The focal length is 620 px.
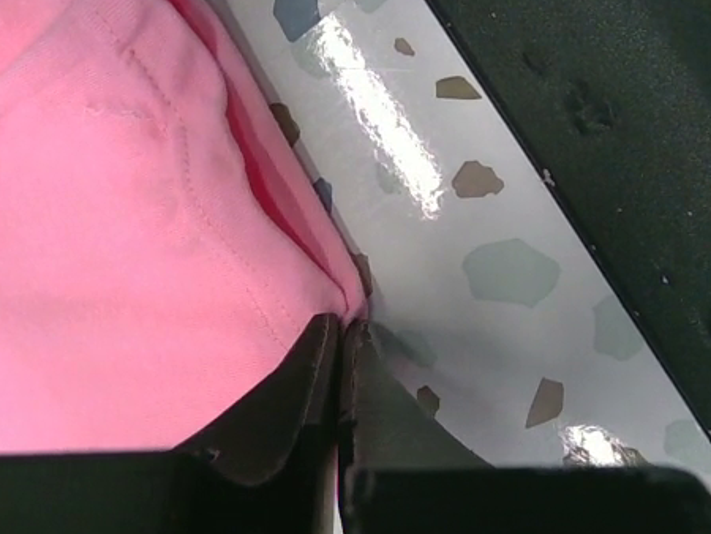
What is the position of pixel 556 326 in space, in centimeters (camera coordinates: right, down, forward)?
(4.5, 1.3, 13.8)

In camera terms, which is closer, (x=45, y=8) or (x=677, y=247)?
(x=677, y=247)

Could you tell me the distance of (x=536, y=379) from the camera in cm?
14.2

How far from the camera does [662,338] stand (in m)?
0.13

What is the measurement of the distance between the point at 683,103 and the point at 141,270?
0.13m

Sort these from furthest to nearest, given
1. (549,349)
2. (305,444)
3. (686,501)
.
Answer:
1. (549,349)
2. (305,444)
3. (686,501)

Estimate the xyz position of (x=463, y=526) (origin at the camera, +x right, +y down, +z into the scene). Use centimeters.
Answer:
(0.6, 1.3, 3.2)

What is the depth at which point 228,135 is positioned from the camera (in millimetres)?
145

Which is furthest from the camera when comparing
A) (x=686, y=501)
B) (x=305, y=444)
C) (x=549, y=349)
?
(x=549, y=349)

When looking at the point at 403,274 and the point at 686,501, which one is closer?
the point at 686,501

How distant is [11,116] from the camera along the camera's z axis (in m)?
0.16

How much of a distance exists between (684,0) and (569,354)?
0.252ft

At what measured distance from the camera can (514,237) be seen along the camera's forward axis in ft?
0.45

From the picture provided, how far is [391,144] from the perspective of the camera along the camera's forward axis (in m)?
0.14

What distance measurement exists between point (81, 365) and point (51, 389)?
0.051 feet

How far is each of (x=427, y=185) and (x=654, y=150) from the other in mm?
48

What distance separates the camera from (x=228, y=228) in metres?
0.15

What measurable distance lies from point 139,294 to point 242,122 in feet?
0.18

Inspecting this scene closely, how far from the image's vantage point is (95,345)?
0.577 ft

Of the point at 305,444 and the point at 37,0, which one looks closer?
the point at 305,444

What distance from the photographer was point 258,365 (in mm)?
161

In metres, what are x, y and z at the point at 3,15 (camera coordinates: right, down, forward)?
(-0.090, -0.065, 0.156)

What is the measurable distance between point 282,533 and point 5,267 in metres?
0.16
